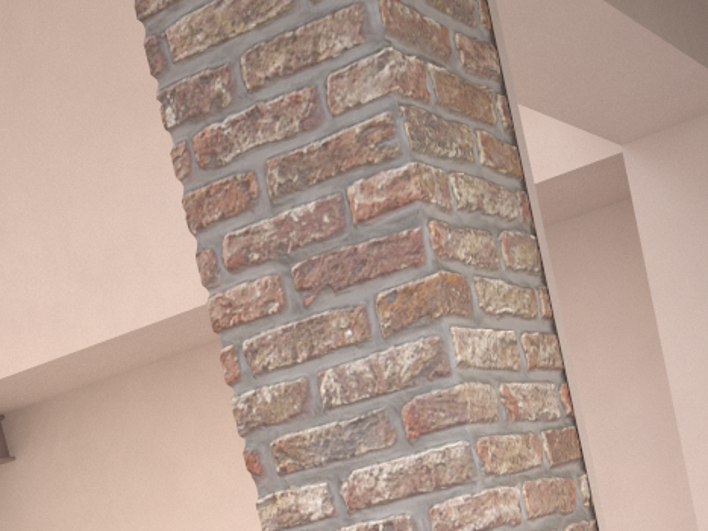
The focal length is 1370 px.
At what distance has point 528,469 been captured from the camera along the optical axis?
7.08 ft

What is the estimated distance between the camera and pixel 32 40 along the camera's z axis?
5.51m

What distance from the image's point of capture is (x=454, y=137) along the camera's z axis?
223cm

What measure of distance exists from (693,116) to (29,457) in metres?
3.53

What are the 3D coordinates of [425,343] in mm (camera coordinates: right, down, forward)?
(102, 108, 2056)

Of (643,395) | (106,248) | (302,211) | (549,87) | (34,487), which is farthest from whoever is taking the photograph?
(34,487)

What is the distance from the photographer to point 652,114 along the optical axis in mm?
4038

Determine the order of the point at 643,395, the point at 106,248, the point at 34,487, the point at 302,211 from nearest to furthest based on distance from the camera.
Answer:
the point at 302,211, the point at 643,395, the point at 106,248, the point at 34,487

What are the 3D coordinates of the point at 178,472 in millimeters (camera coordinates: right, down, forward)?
(-760, 851, 5974)

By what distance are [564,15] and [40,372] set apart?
3.16m

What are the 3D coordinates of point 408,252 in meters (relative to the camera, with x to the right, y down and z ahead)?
(0.08, -0.02, 2.08)

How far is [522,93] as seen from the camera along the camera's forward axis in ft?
11.7

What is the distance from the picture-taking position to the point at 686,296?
164 inches

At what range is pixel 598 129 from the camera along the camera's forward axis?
4055 mm

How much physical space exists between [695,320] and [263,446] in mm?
2255

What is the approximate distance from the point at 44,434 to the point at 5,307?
0.97 meters

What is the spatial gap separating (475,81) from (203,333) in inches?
133

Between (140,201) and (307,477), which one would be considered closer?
(307,477)

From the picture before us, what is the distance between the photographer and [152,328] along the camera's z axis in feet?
17.4

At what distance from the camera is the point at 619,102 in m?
3.84

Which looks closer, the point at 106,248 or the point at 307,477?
the point at 307,477

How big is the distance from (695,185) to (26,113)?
257 cm
